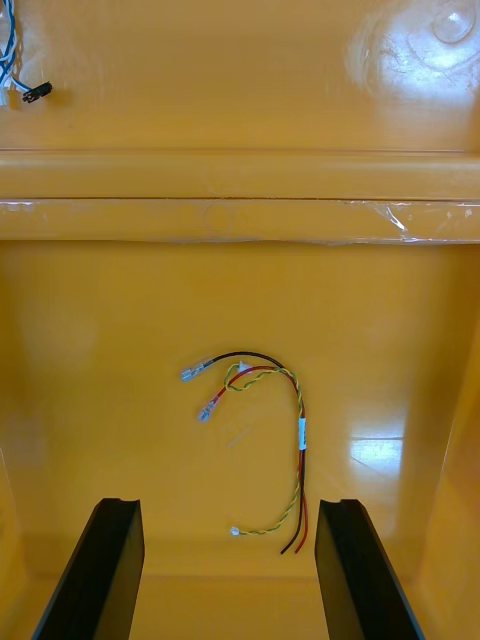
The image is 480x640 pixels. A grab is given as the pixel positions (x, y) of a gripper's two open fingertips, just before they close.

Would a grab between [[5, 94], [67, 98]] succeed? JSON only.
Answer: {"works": false, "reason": "slips"}

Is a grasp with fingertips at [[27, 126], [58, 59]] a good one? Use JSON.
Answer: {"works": false, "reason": "slips"}

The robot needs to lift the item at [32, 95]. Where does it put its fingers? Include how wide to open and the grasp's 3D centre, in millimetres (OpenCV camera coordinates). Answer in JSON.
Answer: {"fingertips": [[24, 66], [52, 123]], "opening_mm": 26, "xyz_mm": [-93, -108, 188]}

